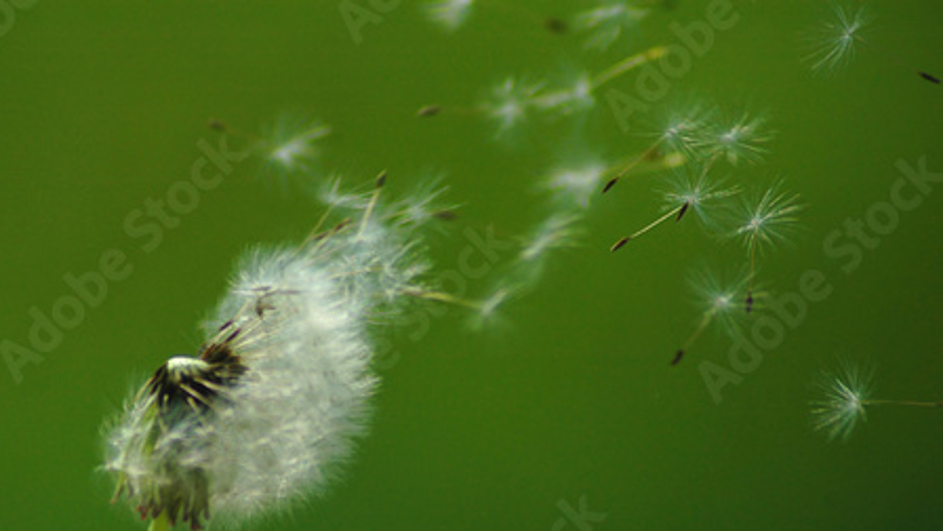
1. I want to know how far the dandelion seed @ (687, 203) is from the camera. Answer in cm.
11.7 cm
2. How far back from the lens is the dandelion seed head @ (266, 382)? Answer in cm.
11.6 cm
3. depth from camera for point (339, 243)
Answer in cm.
12.5 cm
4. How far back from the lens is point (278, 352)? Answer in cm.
11.8 cm
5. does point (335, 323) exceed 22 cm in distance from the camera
No
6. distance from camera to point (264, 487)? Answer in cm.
12.0 cm
